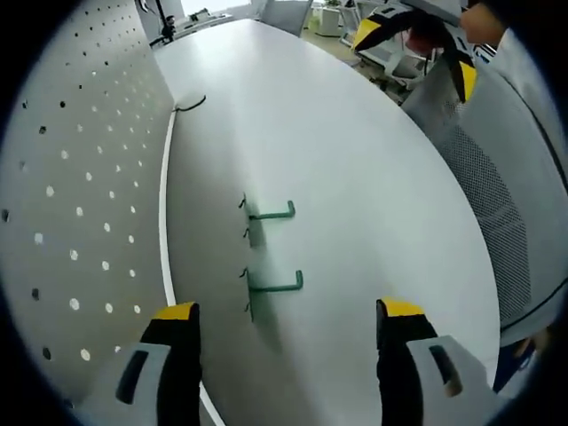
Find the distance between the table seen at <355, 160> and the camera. That's 18.2 centimeters.
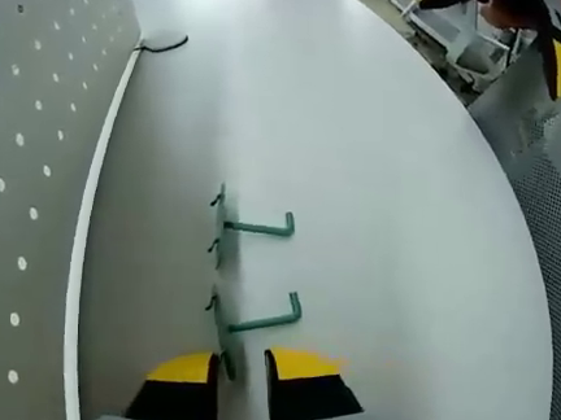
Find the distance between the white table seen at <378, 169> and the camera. That's 18.2 centimeters.
